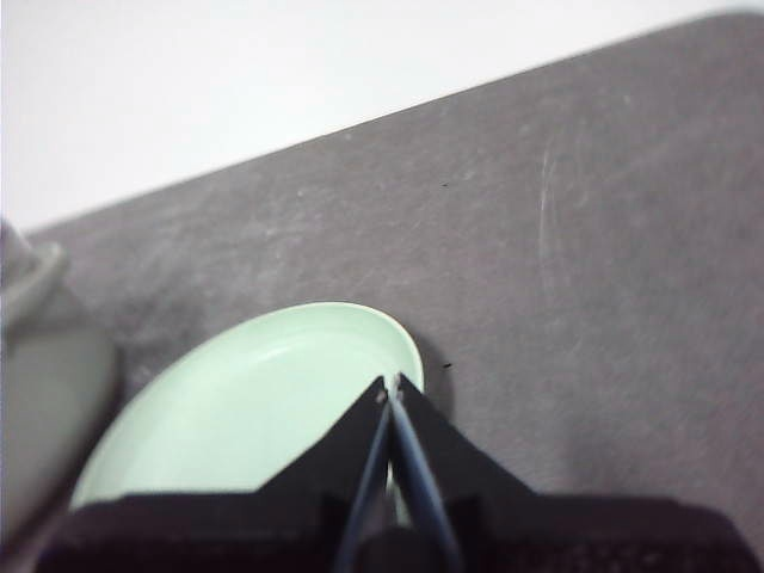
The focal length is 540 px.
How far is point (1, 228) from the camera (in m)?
0.357
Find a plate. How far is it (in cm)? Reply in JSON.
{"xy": [251, 399], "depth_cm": 34.4}
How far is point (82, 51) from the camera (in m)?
0.750
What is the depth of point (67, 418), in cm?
32.9
